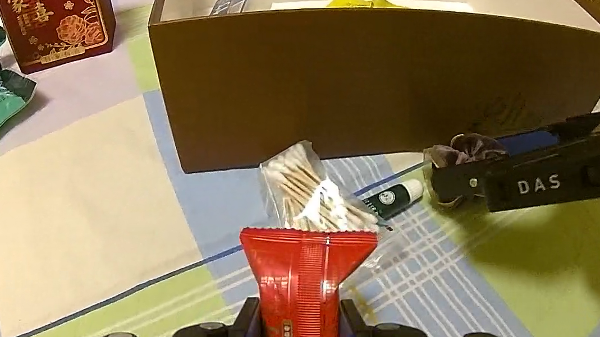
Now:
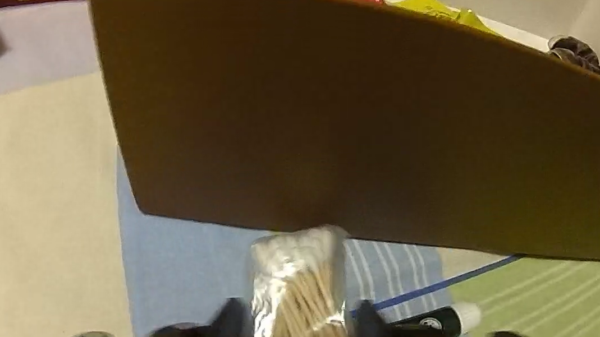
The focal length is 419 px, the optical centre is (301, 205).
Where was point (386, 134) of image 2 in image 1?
[320, 78]
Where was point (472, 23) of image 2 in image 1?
[382, 5]
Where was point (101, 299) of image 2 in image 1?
[170, 230]
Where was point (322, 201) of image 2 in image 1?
[298, 134]
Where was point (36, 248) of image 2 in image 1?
[117, 213]
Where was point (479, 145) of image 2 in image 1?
[376, 71]
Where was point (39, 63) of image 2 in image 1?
[78, 104]
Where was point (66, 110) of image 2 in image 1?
[112, 128]
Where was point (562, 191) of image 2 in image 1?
[449, 90]
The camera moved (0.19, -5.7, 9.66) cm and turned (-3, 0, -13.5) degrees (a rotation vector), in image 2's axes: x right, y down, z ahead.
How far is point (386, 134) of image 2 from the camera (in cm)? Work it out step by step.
Same point in image 1: (320, 78)
Lens distortion: small
Without the rotation = (320, 78) rotated by (3, 0, 13.5) degrees = (353, 62)
Parallax in y = 62 - 134 = -72 px
Pixels from centre = 62 - 205 = -143 px
Depth = (focal length * move down - pixels from centre * move ahead) / parallax = (419 * (-5.7) - (-143) * 9.66) / (-72) = (-2388.3 - (-1381.38)) / (-72) = -1006.92 / (-72) = 14.0 cm
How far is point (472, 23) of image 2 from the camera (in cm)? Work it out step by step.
Same point in image 1: (382, 5)
Lens distortion: too large to triangulate
Depth by eye ≈ 28.4 cm
